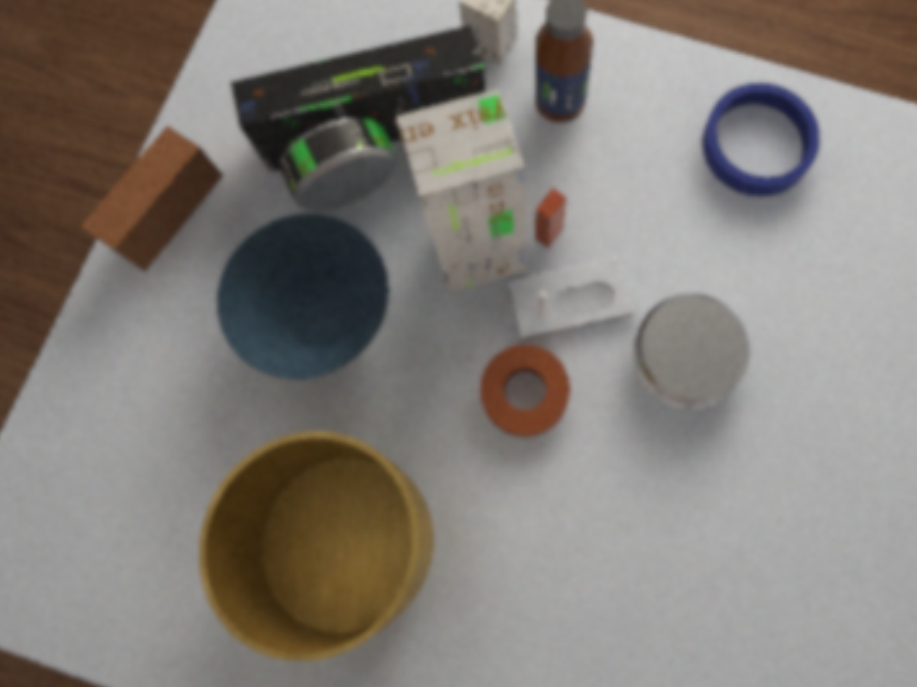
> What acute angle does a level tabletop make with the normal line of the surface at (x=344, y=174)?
Roughly 1 deg
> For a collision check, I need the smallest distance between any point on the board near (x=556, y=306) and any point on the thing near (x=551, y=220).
Roughly 0.8 inches
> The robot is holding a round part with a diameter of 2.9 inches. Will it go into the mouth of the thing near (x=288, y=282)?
Yes
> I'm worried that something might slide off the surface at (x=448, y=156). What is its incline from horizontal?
Roughly 0 deg
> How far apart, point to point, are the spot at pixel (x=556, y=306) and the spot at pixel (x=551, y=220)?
Roughly 3.0 inches
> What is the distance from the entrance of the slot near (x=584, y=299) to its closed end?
Roughly 0.2 inches
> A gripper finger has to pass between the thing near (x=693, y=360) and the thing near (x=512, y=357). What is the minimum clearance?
Roughly 2.0 inches
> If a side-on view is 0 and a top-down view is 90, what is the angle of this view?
Roughly 77 deg
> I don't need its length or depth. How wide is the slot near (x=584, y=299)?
Roughly 0.9 inches
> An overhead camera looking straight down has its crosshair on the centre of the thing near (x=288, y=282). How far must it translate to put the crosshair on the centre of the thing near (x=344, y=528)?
Roughly 6.9 inches
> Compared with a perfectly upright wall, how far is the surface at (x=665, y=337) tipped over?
Roughly 90 deg
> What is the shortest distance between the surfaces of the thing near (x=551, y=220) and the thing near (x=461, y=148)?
Roughly 0.6 inches
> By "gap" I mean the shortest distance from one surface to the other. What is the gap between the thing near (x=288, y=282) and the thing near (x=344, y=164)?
Roughly 0.6 inches
